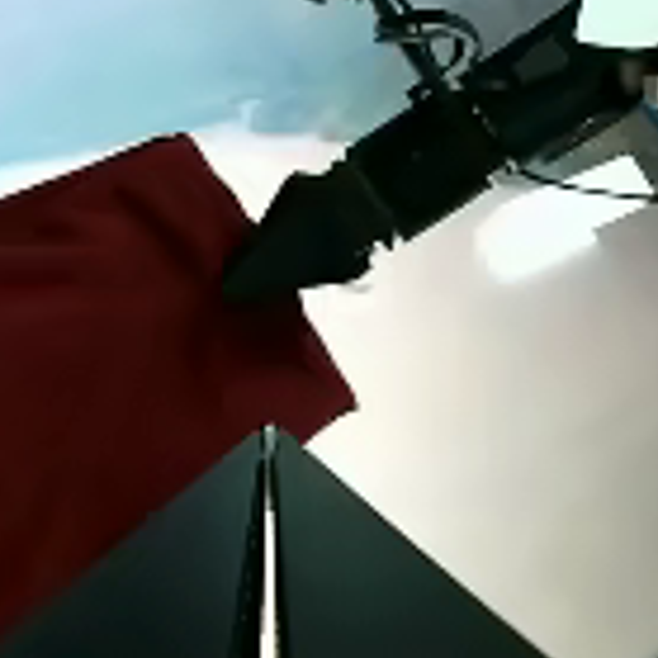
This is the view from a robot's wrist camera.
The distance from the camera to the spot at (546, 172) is 28.9 inches.
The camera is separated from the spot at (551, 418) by 26.2 inches.
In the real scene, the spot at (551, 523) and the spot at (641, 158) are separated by 10.9 inches, point to point.
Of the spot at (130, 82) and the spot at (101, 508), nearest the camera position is the spot at (101, 508).
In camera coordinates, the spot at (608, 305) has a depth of 28.2 inches.
